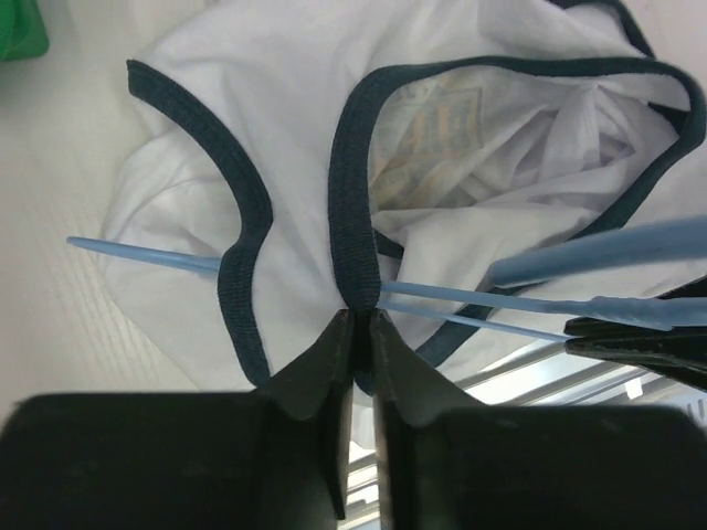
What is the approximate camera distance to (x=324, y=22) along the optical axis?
232mm

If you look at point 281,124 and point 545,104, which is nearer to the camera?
point 281,124

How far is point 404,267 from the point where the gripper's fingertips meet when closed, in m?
0.08

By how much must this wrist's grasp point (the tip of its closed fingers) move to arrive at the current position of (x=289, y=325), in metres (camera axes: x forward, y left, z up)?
(0.054, 0.033, -0.009)

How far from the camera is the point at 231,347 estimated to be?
0.808ft

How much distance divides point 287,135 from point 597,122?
173mm

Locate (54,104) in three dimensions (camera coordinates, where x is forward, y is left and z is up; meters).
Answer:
(0.237, 0.169, 0.090)

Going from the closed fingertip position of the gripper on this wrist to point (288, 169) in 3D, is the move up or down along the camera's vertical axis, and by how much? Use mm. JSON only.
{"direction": "up", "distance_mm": 64}

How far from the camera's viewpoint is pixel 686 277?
10.65 inches

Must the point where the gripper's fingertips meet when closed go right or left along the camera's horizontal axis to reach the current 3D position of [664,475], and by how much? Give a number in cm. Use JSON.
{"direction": "right", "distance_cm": 2.1}

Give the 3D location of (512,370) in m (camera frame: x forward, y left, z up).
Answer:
(0.313, -0.111, -0.076)

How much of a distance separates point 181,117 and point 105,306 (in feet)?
0.43

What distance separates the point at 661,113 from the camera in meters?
0.24

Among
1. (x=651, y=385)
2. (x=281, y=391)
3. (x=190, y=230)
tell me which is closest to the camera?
(x=281, y=391)

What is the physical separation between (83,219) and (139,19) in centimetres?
11.7

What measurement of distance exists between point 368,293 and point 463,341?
10.3 centimetres

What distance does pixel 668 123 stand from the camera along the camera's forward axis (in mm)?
240

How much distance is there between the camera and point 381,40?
0.25 metres

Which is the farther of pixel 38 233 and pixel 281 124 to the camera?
pixel 38 233

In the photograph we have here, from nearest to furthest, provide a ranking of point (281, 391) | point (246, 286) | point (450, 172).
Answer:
point (281, 391)
point (246, 286)
point (450, 172)

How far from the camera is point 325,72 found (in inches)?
8.58

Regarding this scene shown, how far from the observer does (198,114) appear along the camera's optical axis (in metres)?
0.20

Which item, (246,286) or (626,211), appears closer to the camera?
(246,286)

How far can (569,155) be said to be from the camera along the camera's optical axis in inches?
9.62

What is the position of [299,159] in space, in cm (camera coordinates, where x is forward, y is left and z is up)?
(20.4, 2.8, 5.0)

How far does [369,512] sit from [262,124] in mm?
270

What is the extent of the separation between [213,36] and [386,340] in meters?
0.18
